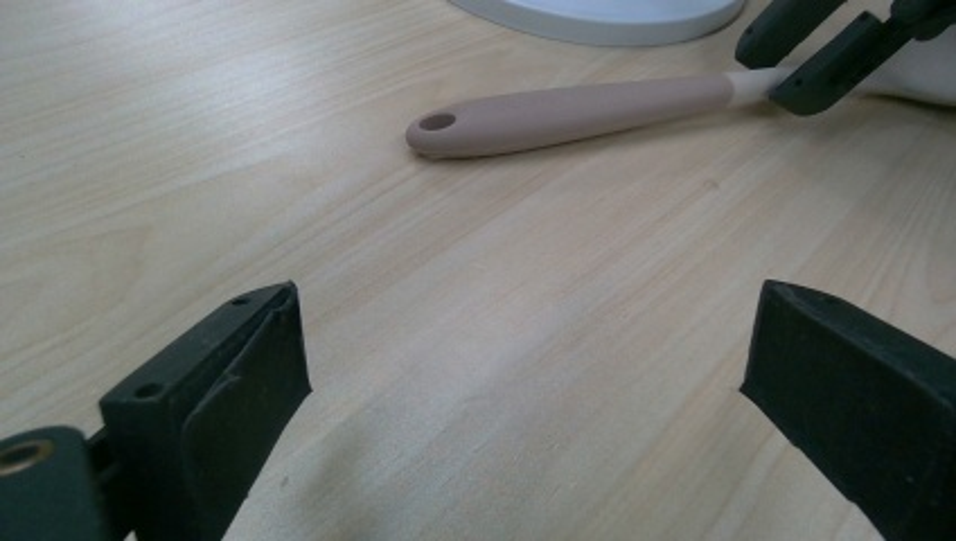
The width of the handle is 2 cm.
